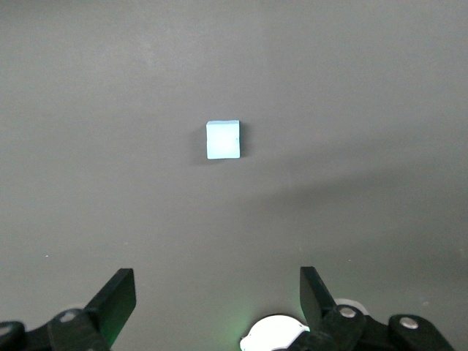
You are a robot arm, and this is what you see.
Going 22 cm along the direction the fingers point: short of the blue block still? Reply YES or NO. YES
